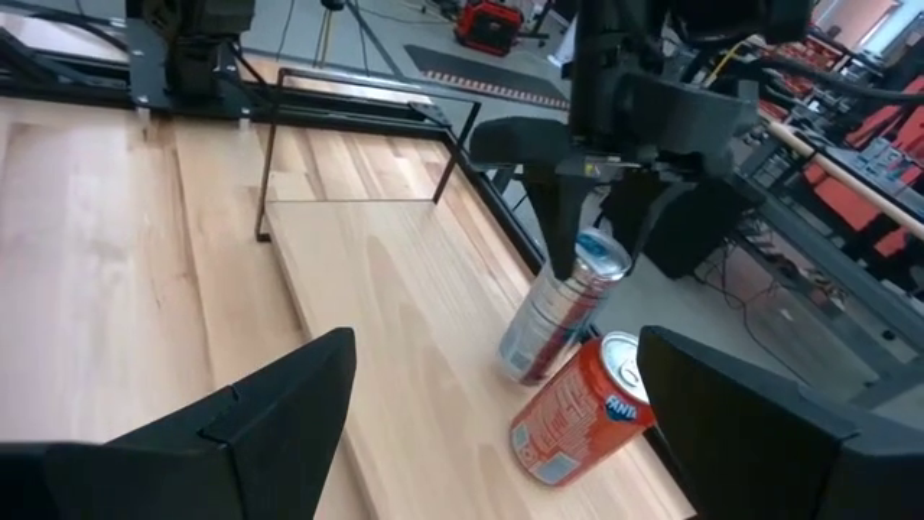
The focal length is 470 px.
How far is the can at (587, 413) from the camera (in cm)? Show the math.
Real size ≈ 6.1 cm
Opposite edges: (558, 373), (614, 450)
Size in pixels = √((614 - 558)² + (450 - 373)²) = 95 px
Depth = focal length · real size / size in pixels = 470 · 6.1 / 95 = 30.2 cm
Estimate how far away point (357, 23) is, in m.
3.306
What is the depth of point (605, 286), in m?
0.323
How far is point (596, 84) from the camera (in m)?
0.285
